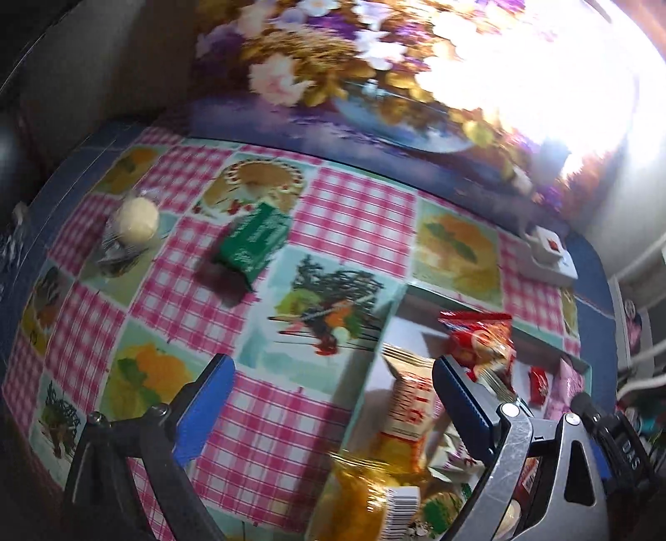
width of the checkered cloth at (348,217) in scene: 127 millimeters
measured distance the checkered cloth at (348,217) to the green packet at (246,252): 115 millimeters
